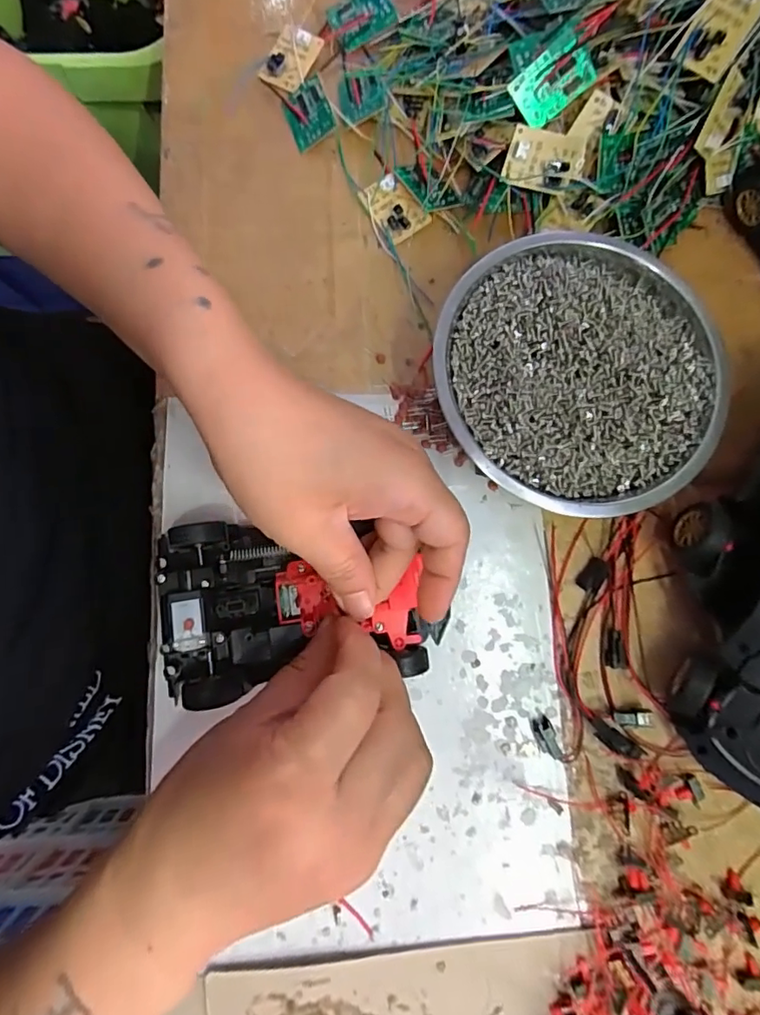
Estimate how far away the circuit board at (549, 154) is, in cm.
29.8
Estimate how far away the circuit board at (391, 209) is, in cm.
32.3
